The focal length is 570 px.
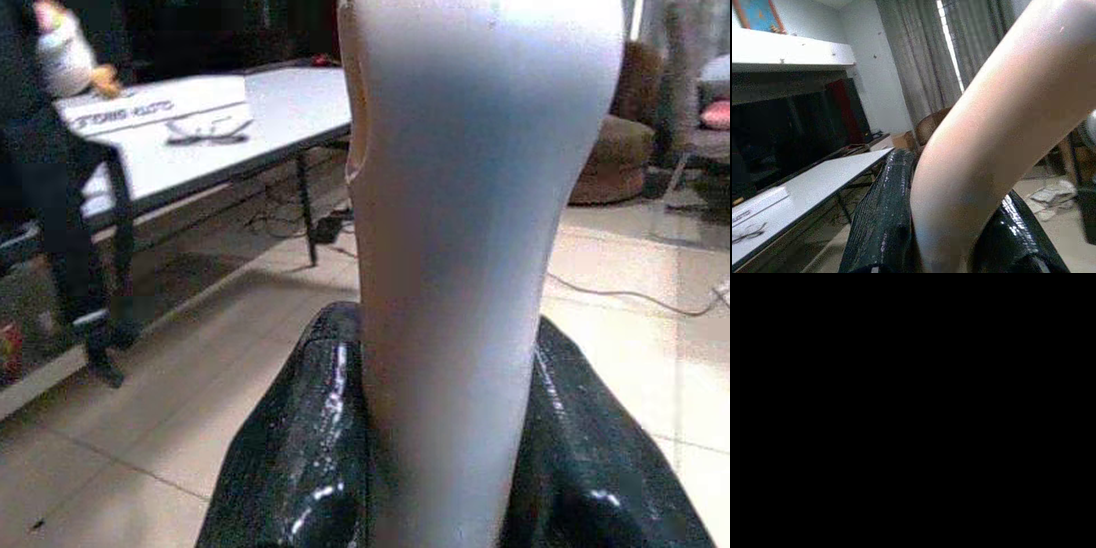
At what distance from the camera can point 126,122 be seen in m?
0.943

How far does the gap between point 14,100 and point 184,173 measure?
0.850ft

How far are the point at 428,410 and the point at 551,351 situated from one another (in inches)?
0.77

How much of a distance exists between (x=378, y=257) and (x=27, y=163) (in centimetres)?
50.9

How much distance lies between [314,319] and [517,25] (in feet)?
0.150

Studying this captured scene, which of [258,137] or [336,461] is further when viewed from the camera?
[258,137]

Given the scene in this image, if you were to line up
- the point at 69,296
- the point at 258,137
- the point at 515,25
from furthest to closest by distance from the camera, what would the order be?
the point at 258,137, the point at 69,296, the point at 515,25

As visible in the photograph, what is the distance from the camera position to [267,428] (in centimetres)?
6.2

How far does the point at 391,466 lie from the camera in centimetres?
6.6

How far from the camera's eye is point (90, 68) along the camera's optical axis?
635mm

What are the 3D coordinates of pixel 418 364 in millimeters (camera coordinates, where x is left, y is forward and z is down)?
(-6, 59, 9)

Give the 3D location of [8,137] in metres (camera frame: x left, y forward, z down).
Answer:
(0.287, 0.456, -0.109)

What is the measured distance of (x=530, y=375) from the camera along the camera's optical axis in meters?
0.063

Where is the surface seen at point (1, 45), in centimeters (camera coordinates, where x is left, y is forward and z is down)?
(28.4, 44.5, -17.9)

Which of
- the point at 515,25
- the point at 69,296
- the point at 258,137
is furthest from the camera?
the point at 258,137

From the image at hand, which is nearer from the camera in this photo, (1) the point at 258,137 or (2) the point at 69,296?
(2) the point at 69,296

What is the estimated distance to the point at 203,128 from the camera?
0.879 metres

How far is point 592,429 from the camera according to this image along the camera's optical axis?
6.1 centimetres

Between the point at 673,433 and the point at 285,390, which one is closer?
the point at 285,390

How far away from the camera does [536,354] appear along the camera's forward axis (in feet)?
0.227

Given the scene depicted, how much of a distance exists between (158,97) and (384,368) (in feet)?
3.471

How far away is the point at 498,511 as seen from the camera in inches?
2.67

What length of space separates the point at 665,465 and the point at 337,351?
3.9cm
